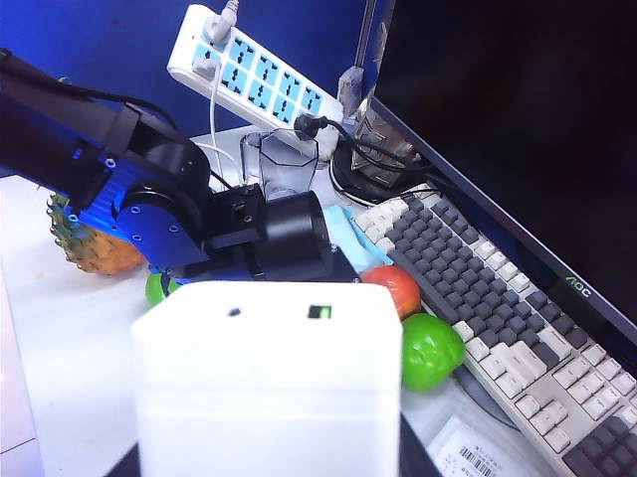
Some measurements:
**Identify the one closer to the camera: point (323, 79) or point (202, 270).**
point (202, 270)

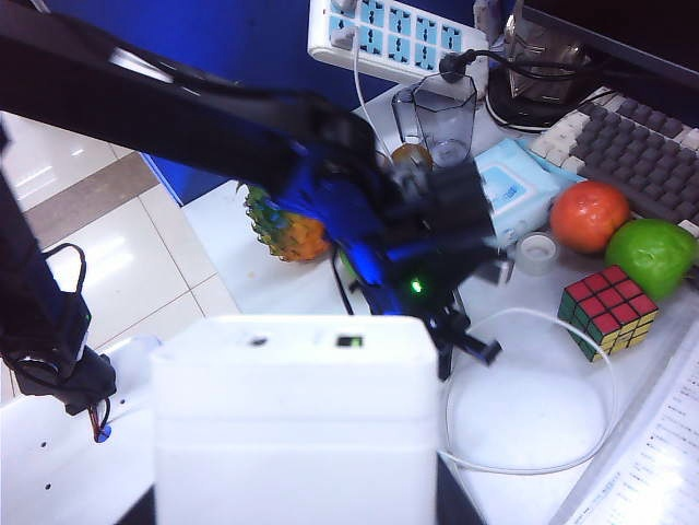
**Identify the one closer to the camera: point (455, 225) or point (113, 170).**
point (455, 225)

